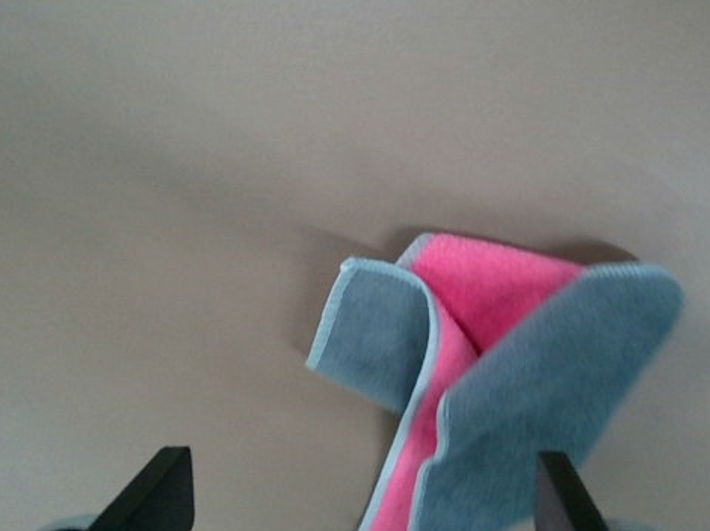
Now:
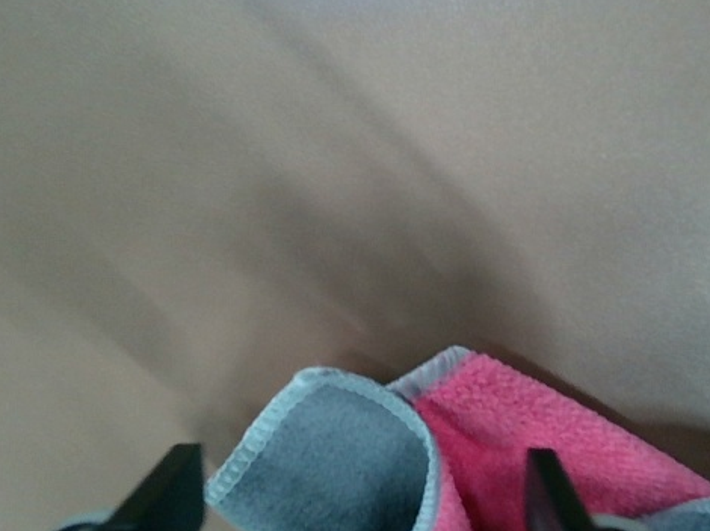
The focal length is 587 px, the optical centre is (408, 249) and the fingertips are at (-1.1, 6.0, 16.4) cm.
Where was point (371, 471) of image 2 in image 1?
[399, 321]
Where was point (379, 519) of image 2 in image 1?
[411, 349]
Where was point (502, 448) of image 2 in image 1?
[466, 281]
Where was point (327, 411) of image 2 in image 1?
[364, 288]
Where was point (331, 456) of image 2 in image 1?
[374, 317]
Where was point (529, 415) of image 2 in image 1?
[475, 258]
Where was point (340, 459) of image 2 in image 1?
[380, 318]
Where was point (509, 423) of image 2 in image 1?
[466, 265]
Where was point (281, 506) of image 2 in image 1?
[354, 356]
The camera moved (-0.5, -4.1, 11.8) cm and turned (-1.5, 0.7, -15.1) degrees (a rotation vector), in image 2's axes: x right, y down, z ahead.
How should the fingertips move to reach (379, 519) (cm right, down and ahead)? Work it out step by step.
Match in image 1: (411, 349)
Lens distortion: small
With the camera's turn undone = (411, 349) rotated by (1.5, -0.7, 15.1) degrees = (380, 330)
Disparity in y = 330 - 519 = -189 px
Pixels from centre = 330 - 249 = 81 px
Depth = (focal length * move down - pixels from centre * move ahead) / disparity = (587 * (-4.1) - 81 * 11.8) / (-189) = (-2406.7 - 955.8) / (-189) = -3362.5 / (-189) = 17.8 cm
Right of the camera = (x - centre x) * depth / focal length = (379 - 408) * 17.8 / 587 = -0.9 cm
Down from the camera = (y - centre y) * depth / focal length = (519 - 249) * 17.8 / 587 = 8.2 cm
Offset = (right, down, depth) - fingertips = (-0.9, 8.2, 17.8) - (-1.1, 6.0, 16.4) = (0.2, 2.2, 1.4) cm
If I closed now, would that point be between the fingertips? no
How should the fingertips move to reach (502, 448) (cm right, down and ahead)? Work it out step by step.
Match in image 1: (466, 281)
Lens distortion: small
With the camera's turn undone = (466, 281) rotated by (1.5, -0.7, 15.1) degrees = (450, 279)
Disparity in y = 279 - 448 = -169 px
Pixels from centre = 279 - 249 = 30 px
Depth = (focal length * move down - pixels from centre * move ahead) / disparity = (587 * (-4.1) - 30 * 11.8) / (-169) = (-2406.7 - 354) / (-169) = -2760.7 / (-169) = 16.3 cm
Right of the camera = (x - centre x) * depth / focal length = (502 - 408) * 16.3 / 587 = 2.6 cm
Down from the camera = (y - centre y) * depth / focal length = (448 - 249) * 16.3 / 587 = 5.5 cm
Offset = (right, down, depth) - fingertips = (2.6, 5.5, 16.3) - (-1.1, 6.0, 16.4) = (3.7, -0.5, -0.1) cm
If I closed now, would that point be between the fingertips? maybe
